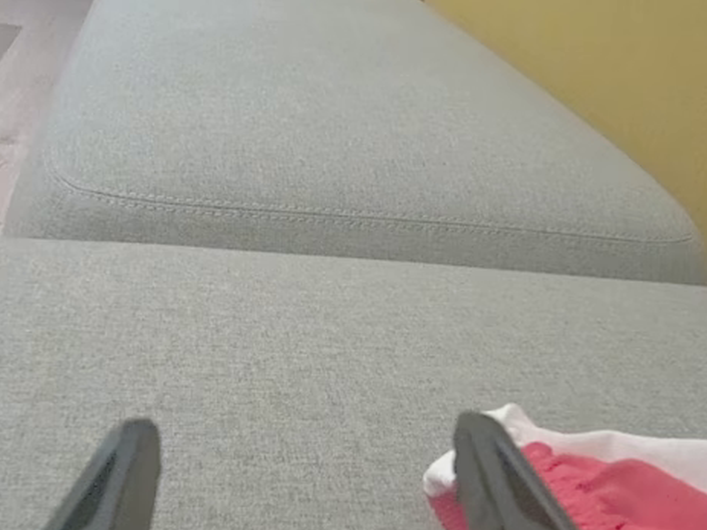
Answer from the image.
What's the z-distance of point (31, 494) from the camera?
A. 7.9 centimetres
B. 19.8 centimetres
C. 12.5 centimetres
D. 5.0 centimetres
B
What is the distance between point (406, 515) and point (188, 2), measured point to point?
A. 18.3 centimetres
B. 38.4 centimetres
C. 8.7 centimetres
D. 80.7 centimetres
D
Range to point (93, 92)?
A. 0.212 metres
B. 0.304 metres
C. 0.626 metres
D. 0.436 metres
C
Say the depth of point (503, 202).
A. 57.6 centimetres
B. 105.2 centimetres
A
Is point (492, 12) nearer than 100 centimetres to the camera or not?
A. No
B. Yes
A
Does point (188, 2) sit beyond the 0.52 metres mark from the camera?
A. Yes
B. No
A
